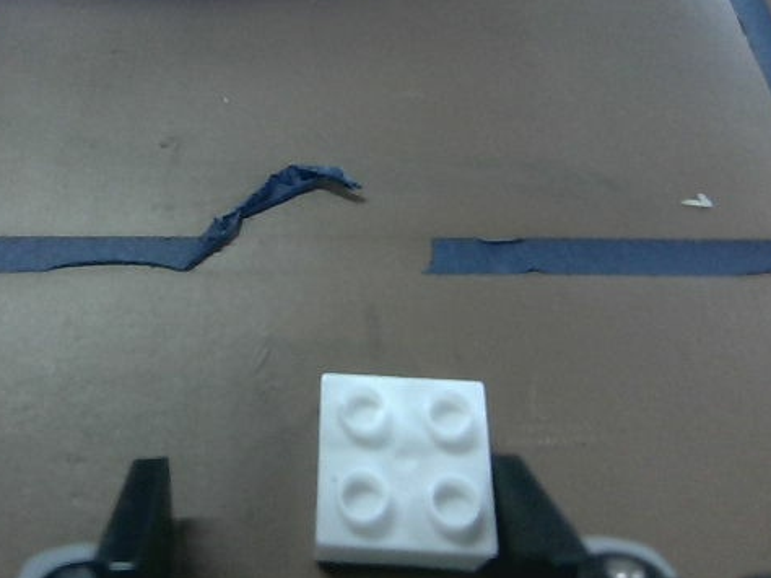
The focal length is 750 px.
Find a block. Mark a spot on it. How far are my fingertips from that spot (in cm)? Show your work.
Where the fingertips would meet: pixel (325, 499), depth: about 16.0 cm
Block: pixel (404, 499), depth: about 13.6 cm
Forward = object depth - fingertip depth = 13.6 - 16.0 = -2.4 cm
Right of the fingertips: about 1.3 cm
Down from the fingertips: about -0.9 cm
Distance = sqrt(forward^2 + right^2 + down^2) = sqrt((-2.4)^2 + 1.3^2 + (-0.9)^2) = 2.9 cm
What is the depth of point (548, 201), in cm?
19.2
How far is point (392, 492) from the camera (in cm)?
13.6
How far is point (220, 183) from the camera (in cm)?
19.9
